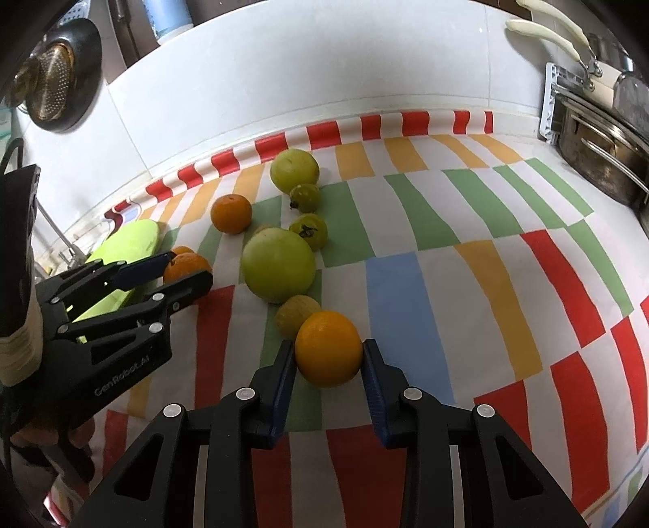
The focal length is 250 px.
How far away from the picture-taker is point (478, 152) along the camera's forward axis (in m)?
0.26

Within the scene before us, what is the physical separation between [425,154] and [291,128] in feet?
0.60

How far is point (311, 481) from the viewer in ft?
0.32

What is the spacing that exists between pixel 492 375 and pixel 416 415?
3.18 inches

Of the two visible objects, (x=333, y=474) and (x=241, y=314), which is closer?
(x=333, y=474)

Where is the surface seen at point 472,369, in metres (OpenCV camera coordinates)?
(0.081, 0.050, 0.118)

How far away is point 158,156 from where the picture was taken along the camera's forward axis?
0.31 m

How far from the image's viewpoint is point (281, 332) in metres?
0.14

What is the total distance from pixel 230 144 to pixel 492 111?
0.42 m

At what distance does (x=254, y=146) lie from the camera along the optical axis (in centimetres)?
30.6

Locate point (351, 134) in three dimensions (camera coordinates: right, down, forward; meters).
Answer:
(0.033, -0.204, 0.309)

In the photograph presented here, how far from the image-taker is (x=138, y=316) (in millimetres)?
97

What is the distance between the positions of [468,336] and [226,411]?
0.13 metres

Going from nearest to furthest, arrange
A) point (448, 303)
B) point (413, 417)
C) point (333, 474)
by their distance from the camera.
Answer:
point (413, 417), point (333, 474), point (448, 303)

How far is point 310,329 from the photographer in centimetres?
11.2

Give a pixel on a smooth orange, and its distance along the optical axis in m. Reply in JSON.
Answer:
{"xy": [329, 349], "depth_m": 0.106}

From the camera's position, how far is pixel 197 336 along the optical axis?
166mm

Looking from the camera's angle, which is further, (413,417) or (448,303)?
(448,303)
